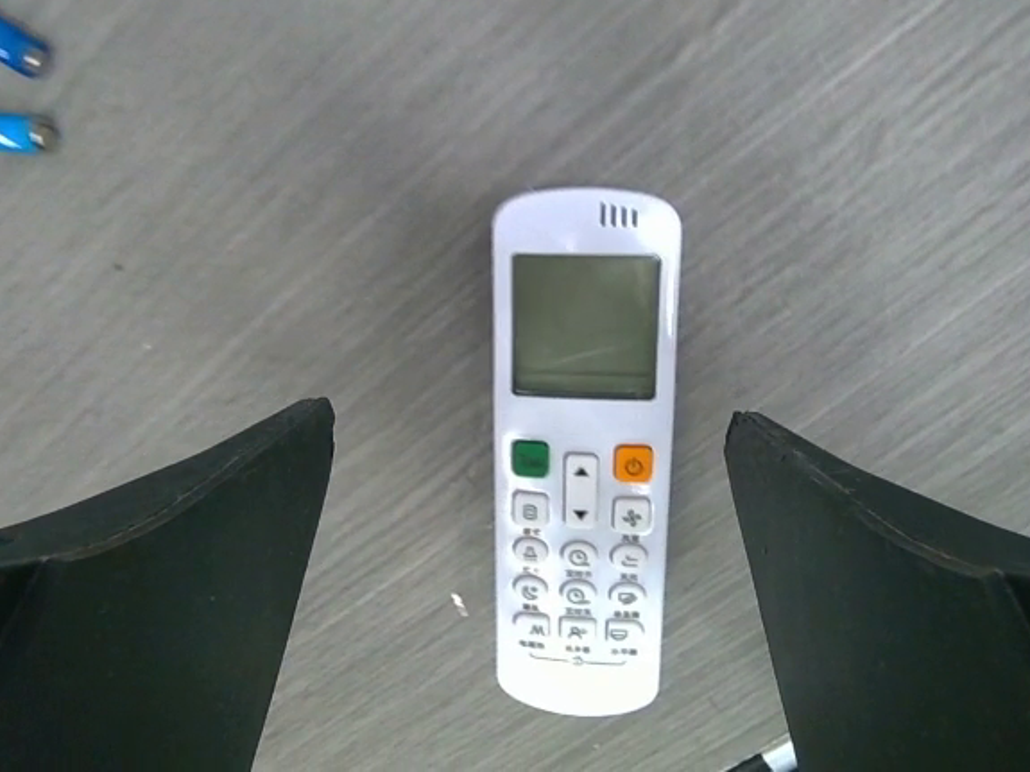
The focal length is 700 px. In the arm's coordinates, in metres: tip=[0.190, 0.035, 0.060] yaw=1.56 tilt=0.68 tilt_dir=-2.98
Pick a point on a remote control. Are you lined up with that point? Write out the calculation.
Remote control: at (586, 260)
Where the gripper would land if lowered vertically: (544, 390)
Error right in the image ≈ 0.010 m
Error up in the image ≈ 0.033 m
Image right, in the arm's axes = (cos(yaw), sin(yaw)) = (cos(1.56), sin(1.56)) = (0.011, 1.000)
Image up, in the arm's axes = (-sin(yaw), cos(yaw)) = (-1.000, 0.011)
Move = error right · image right + error up · image up = 0.010 · (0.011, 1.000) + 0.033 · (-1.000, 0.011) = (-0.033, 0.010) m
New position = tip + move = (0.190, 0.035) + (-0.033, 0.010) = (0.157, 0.045) m
Distance to move = √((-0.033)² + 0.010²) = 0.034 m
Lined up (within 0.02 m)? 0.034 ≥ 0.02, so no
